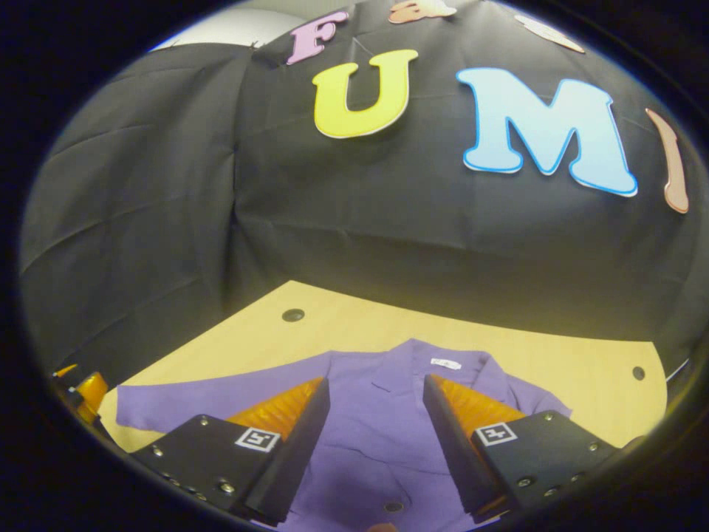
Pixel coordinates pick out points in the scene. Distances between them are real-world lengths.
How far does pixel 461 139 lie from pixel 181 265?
3.537 ft

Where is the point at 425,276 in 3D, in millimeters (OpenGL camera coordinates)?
(151, -26, -493)

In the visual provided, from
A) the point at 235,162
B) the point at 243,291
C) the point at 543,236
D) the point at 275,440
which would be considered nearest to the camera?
the point at 275,440

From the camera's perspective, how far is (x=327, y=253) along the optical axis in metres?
0.609

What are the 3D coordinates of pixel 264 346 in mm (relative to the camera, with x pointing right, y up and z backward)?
(-185, -182, -434)

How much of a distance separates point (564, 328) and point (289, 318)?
24.92 inches

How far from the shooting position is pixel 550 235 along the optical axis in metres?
0.317

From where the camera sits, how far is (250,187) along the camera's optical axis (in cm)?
70.1

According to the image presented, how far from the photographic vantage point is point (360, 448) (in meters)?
0.210

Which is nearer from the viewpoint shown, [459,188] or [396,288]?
[459,188]

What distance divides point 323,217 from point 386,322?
322mm

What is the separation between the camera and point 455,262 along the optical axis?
44.6 cm

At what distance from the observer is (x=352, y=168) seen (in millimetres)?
495

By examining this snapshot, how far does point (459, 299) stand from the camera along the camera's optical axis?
47.0 cm

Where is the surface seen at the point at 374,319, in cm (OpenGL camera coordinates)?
(4.4, -13.4, -51.2)

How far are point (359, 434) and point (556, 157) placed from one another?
22.74 inches

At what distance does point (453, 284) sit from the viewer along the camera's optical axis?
1.525ft

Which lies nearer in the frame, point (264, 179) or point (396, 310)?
point (396, 310)

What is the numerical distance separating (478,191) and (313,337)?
1.490 ft

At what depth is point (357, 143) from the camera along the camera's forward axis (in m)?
0.468

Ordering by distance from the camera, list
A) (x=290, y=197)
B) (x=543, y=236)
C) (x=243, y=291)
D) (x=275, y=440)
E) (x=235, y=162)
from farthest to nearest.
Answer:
(x=243, y=291) → (x=235, y=162) → (x=290, y=197) → (x=543, y=236) → (x=275, y=440)

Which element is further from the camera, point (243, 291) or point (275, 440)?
point (243, 291)

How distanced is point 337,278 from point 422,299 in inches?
9.00
